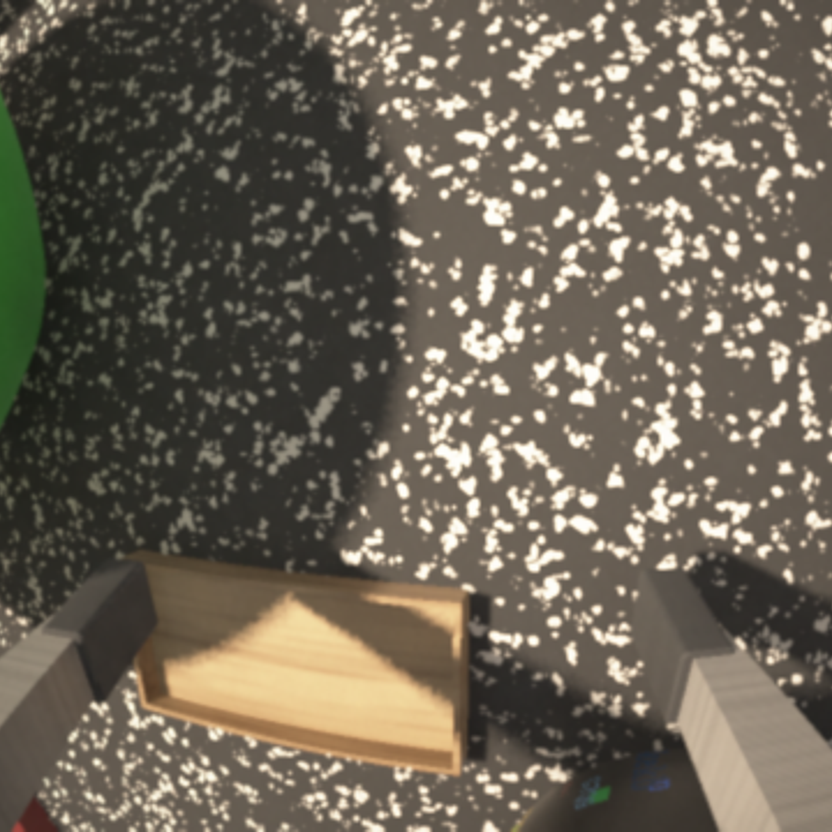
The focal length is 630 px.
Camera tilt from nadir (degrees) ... 16 deg
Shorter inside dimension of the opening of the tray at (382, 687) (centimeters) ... 4.4 centimeters
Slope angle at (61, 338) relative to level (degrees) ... 0 deg
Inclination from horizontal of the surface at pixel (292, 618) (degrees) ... 0 deg
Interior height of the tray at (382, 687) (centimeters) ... 0.8 centimeters
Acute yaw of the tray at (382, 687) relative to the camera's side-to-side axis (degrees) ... 0 deg
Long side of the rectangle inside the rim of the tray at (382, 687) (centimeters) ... 9.3 centimeters
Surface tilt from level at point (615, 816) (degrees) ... 81 deg
